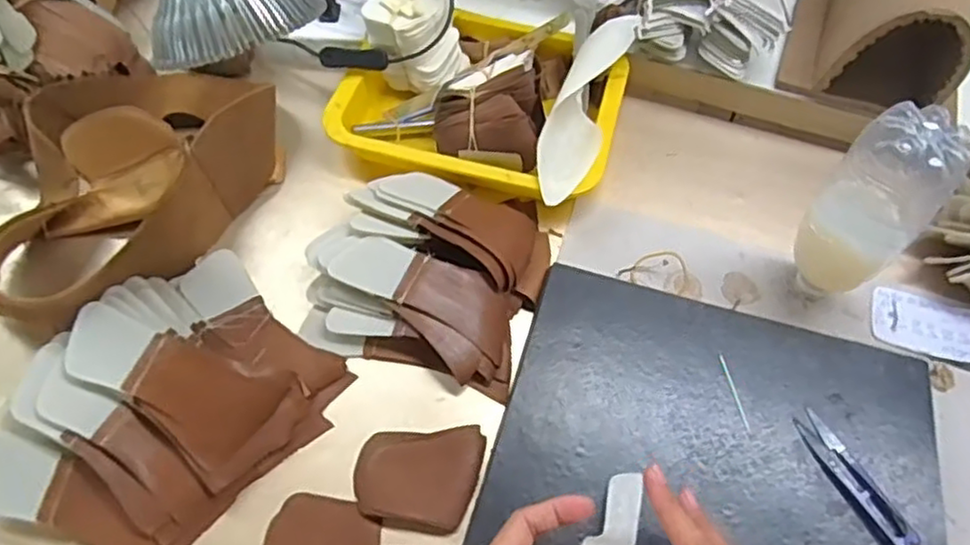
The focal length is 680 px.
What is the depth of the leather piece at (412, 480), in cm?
48.2
